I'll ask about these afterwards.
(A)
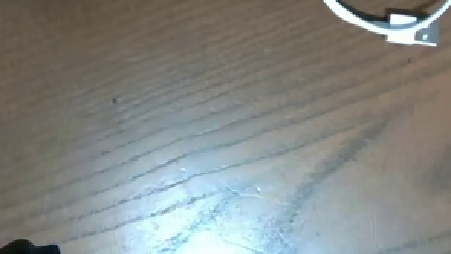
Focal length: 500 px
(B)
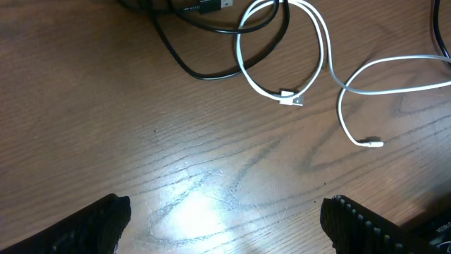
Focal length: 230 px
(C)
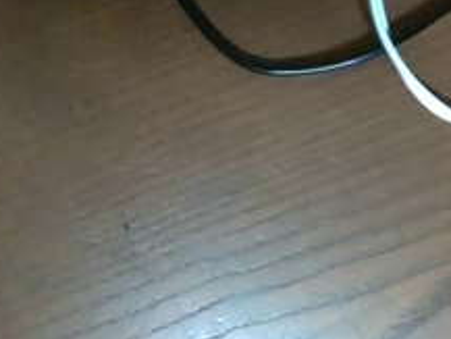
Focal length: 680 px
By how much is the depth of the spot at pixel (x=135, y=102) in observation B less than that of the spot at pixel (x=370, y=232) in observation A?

0.045 m

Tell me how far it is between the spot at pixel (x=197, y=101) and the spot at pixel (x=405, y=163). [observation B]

0.288 m

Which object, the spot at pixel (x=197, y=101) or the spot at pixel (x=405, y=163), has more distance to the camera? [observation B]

The spot at pixel (x=405, y=163)

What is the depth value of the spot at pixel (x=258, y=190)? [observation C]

0.233 m

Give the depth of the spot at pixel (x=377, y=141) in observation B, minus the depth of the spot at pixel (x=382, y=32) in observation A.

0.054 m

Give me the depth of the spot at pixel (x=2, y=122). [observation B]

0.193 m

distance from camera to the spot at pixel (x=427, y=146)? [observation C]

0.235 m

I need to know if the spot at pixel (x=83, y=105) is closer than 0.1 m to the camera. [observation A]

No

